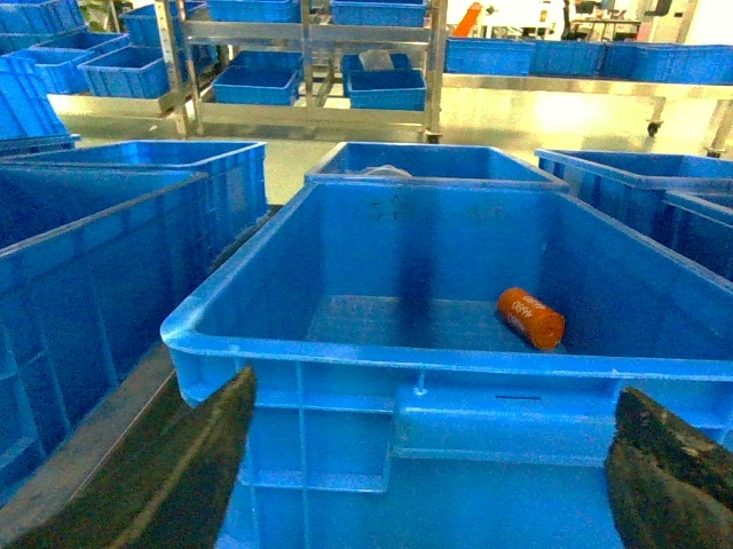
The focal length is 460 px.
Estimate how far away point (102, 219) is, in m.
0.386
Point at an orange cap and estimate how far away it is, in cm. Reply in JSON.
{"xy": [530, 317], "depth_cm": 50.4}
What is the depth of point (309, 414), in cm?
20.1
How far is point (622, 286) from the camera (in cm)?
39.3
